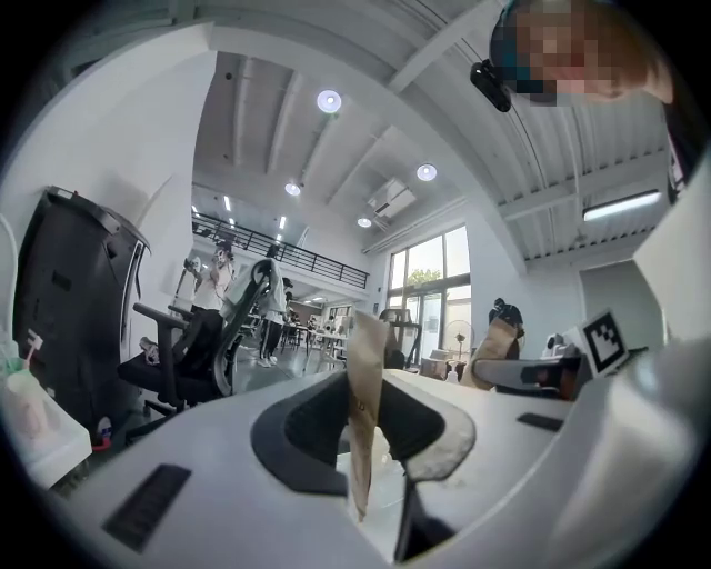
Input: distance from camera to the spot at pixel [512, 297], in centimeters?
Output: 278.0 centimeters.
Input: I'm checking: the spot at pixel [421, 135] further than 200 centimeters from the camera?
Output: Nope.
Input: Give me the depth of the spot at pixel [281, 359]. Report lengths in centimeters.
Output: 307.1 centimeters.
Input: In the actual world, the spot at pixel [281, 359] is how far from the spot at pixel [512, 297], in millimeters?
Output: 4989 millimeters.
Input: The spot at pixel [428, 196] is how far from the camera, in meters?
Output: 5.005 meters.
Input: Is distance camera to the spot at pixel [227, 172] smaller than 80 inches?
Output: Nope.
